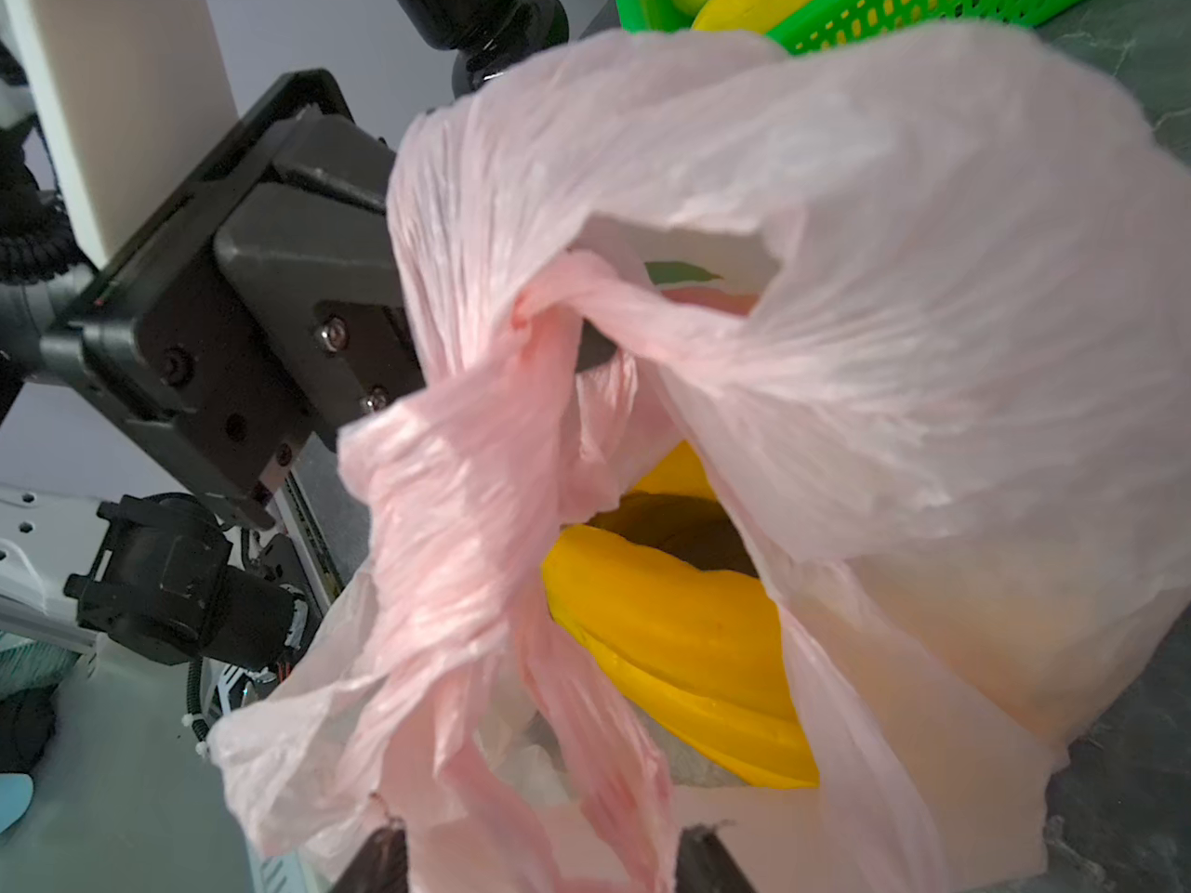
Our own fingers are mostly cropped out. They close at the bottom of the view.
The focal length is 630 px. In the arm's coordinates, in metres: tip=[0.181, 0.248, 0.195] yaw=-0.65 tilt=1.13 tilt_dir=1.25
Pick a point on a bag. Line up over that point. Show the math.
Bag: at (861, 387)
Where the gripper would land: (538, 870)
Offset right in the picture: about 0.061 m
Offset up in the picture: about 0.036 m
Picture right, in the arm's axes = (cos(yaw), sin(yaw)) = (cos(-0.65), sin(-0.65)) = (0.796, -0.605)
Picture up, in the arm's axes = (-sin(yaw), cos(yaw)) = (0.605, 0.796)
Move = offset right * picture right + offset up * picture up = 0.061 * (0.796, -0.605) + 0.036 * (0.605, 0.796) = (0.070, -0.008) m
Target = tip + move = (0.181, 0.248) + (0.070, -0.008) = (0.251, 0.240) m
Distance to move = sqrt(0.070^2 + (-0.008)^2) = 0.070 m
Lined up before the move (within 0.02 m)? 0.070 >= 0.02, so no
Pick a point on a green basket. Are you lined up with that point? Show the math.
Green basket: at (867, 11)
Where the gripper would land: (538, 870)
Offset right in the picture: about 0.112 m
Offset up in the picture: about 0.337 m
Picture right, in the arm's axes = (cos(yaw), sin(yaw)) = (cos(-0.65), sin(-0.65)) = (0.796, -0.605)
Picture up, in the arm's axes = (-sin(yaw), cos(yaw)) = (0.605, 0.796)
Move = offset right * picture right + offset up * picture up = 0.112 * (0.796, -0.605) + 0.337 * (0.605, 0.796) = (0.293, 0.200) m
Target = tip + move = (0.181, 0.248) + (0.293, 0.200) = (0.474, 0.448) m
Distance to move = sqrt(0.293^2 + 0.200^2) = 0.355 m
Lined up (within 0.02 m)? 0.355 >= 0.02, so no
